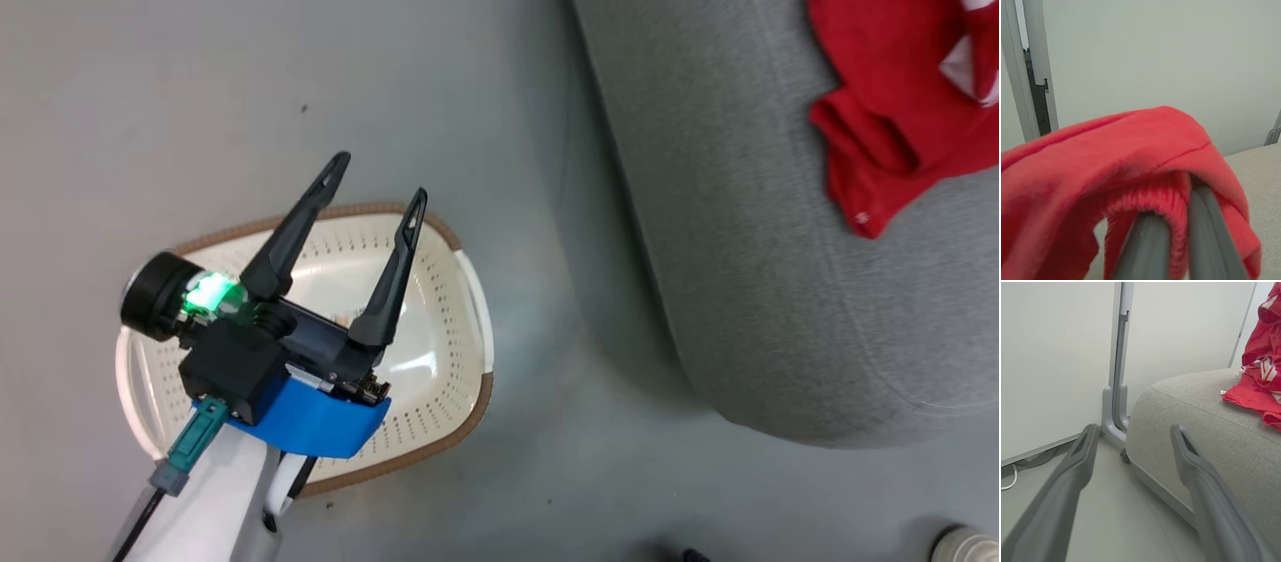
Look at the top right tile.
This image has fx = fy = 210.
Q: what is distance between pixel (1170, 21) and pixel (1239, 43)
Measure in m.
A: 0.27 m
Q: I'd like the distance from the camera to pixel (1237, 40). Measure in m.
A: 0.61 m
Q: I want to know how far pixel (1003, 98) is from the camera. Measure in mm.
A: 471 mm
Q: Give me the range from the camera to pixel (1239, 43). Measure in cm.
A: 62 cm
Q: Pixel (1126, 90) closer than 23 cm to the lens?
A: No
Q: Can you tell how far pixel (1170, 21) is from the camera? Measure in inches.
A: 20 in
